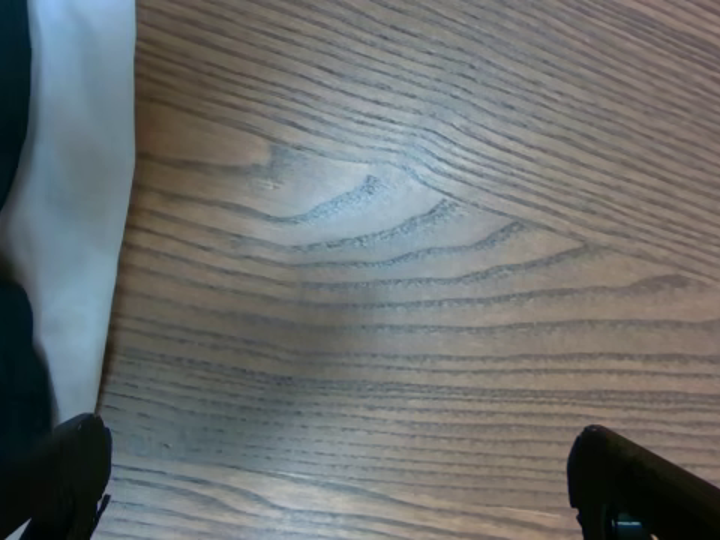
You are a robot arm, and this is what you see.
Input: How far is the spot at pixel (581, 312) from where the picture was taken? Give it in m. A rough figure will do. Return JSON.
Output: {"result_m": 0.21}
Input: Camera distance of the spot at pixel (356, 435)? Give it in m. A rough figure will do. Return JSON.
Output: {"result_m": 0.19}
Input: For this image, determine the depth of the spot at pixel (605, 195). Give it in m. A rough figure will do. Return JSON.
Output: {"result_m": 0.20}
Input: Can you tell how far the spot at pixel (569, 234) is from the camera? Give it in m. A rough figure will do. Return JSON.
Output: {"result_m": 0.20}
